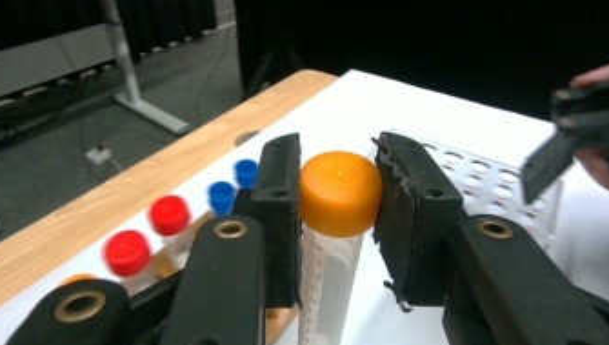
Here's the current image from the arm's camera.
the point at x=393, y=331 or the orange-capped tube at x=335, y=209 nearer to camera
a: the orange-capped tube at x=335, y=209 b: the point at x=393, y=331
a: the orange-capped tube at x=335, y=209

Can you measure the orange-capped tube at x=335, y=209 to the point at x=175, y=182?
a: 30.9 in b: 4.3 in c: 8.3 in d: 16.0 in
d: 16.0 in

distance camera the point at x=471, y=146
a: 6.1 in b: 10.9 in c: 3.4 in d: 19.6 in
d: 19.6 in

